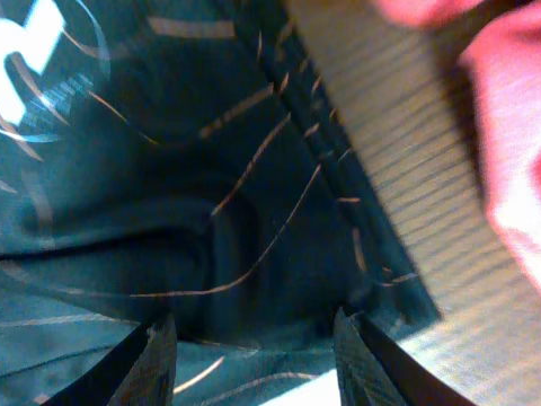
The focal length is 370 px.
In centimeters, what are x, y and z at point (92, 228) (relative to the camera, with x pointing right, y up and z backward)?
(-5.3, -0.8, -10.7)

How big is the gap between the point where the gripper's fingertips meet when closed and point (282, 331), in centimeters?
2.0

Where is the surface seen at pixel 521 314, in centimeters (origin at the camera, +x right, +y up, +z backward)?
(7.7, -3.4, -11.6)

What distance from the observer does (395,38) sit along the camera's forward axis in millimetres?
102

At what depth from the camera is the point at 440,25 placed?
0.102 metres

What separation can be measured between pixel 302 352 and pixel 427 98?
8.4cm

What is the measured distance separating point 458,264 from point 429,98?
5.0 centimetres

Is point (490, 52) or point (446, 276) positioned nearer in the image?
point (490, 52)

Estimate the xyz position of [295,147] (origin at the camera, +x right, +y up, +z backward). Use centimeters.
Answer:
(0.7, 1.6, -10.6)

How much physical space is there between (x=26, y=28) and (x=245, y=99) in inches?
2.56

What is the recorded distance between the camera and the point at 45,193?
0.105 metres

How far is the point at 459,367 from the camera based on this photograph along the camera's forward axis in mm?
118

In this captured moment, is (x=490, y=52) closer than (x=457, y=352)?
Yes

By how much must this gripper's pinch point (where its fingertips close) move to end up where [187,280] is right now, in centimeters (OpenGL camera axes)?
(-2.0, 1.1, -1.5)

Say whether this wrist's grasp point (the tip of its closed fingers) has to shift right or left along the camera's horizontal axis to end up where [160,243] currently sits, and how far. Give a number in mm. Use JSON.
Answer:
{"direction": "left", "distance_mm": 28}

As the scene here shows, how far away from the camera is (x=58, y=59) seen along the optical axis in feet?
0.329

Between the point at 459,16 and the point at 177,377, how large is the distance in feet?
0.440

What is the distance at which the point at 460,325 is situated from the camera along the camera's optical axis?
116mm

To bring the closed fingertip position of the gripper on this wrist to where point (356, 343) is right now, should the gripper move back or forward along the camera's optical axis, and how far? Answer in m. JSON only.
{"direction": "back", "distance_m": 0.018}

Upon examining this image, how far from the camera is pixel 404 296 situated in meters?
0.113

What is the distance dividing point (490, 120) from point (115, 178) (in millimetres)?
99

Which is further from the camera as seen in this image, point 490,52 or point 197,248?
point 197,248

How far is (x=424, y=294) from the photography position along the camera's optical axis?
0.114 metres

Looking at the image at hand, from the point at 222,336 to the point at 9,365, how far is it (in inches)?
2.74

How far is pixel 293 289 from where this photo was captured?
11.0 cm
